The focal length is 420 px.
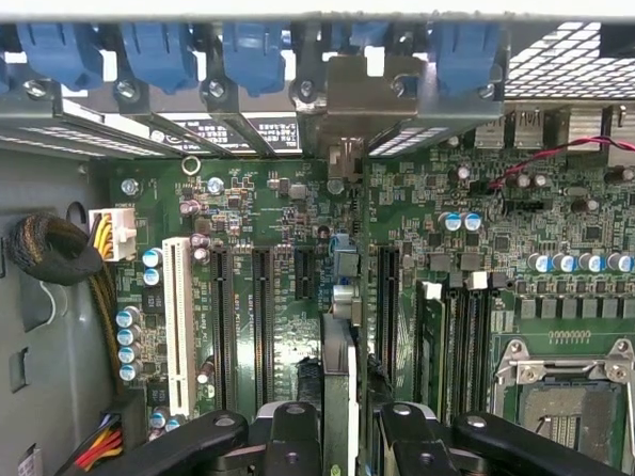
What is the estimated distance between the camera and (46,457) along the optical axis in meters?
0.165

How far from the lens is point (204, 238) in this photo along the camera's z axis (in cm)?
20.0

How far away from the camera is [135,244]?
202mm

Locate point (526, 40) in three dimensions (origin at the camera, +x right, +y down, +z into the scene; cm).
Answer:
(5.0, -4.7, 10.0)

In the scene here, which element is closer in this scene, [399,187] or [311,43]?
[311,43]

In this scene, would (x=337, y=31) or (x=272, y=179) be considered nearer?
(x=337, y=31)

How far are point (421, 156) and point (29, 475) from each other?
21.0cm

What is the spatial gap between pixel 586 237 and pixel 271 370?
172 mm

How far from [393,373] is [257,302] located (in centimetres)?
7.7

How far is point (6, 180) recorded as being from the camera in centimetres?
14.4

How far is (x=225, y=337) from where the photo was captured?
0.210 metres

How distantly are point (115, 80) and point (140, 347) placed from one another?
0.500 ft

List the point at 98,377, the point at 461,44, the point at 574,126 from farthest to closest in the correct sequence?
the point at 98,377 > the point at 574,126 > the point at 461,44

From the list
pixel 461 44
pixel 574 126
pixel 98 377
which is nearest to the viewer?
pixel 461 44

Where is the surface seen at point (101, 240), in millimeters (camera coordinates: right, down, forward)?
(-92, 1, 177)

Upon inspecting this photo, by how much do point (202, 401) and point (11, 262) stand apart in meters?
0.112

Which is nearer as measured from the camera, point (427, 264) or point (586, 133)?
point (586, 133)

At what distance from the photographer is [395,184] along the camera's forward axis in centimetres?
20.5

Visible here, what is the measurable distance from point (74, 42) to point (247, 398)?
0.179 m

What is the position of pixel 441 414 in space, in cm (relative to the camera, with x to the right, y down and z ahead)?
(6.3, 9.1, 21.4)

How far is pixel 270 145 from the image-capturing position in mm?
167

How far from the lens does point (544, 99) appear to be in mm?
169

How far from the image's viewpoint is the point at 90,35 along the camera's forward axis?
8.5 cm
